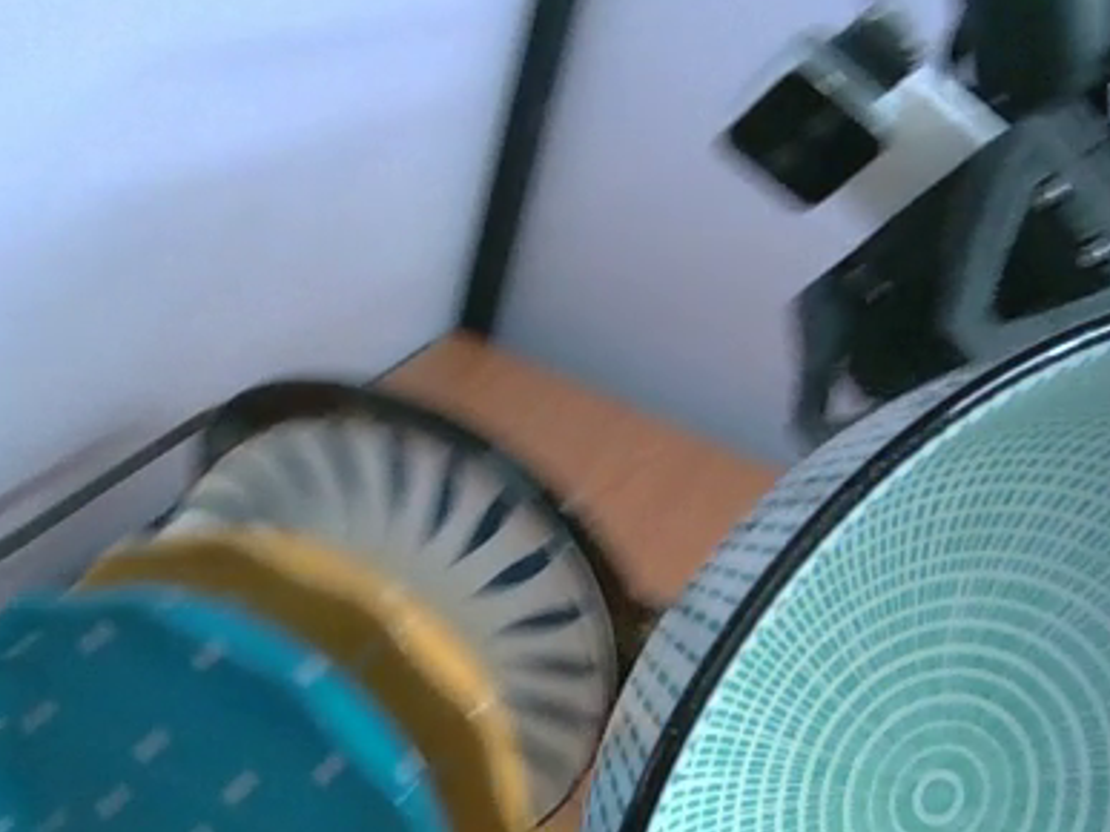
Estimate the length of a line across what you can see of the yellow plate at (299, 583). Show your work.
True span: about 14.7 cm
Opposite edges: (177, 536), (528, 809)
Apparent span = sqrt((528 - 177)^2 + (809 - 536)^2) = 445 px
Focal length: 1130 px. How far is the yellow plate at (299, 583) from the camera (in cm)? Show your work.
Depth = focal length * true span / apparent span = 1130 * 14.7 / 445 = 37.3 cm
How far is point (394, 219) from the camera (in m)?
0.76
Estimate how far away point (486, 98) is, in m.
0.82
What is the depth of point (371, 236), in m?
0.74
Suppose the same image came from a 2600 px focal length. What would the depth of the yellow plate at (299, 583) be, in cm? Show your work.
Depth = focal length * true span / apparent span = 2600 * 14.7 / 445 = 85.9 cm
